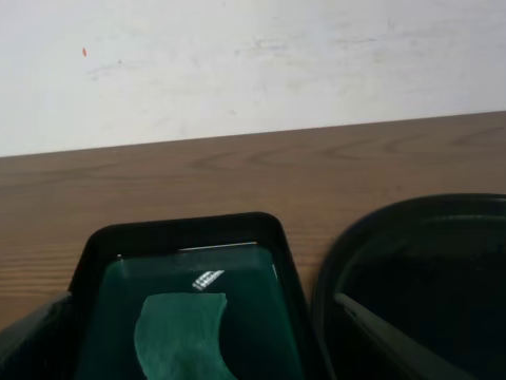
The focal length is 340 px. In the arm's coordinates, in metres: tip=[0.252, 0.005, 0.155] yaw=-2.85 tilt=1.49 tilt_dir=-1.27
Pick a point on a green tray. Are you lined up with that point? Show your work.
Green tray: at (269, 317)
Where the gripper would land if lowered straight down: below the picture
Error right in the picture ≈ 0.041 m
Error up in the picture ≈ 0.122 m
Picture right, in the arm's axes = (cos(yaw), sin(yaw)) = (cos(-2.85), sin(-2.85)) = (-0.958, -0.287)
Picture up, in the arm's axes = (-sin(yaw), cos(yaw)) = (0.287, -0.958)
Move = error right × picture right + error up × picture up = 0.041 × (-0.958, -0.287) + 0.122 × (0.287, -0.958) = (-0.004, -0.129) m
Target = tip + move = (0.252, 0.005) + (-0.004, -0.129) = (0.248, -0.124) m
Length of the move = √((-0.004)² + (-0.129)²) = 0.129 m
Lined up (within 0.02 m)? 0.129 ≥ 0.02, so no
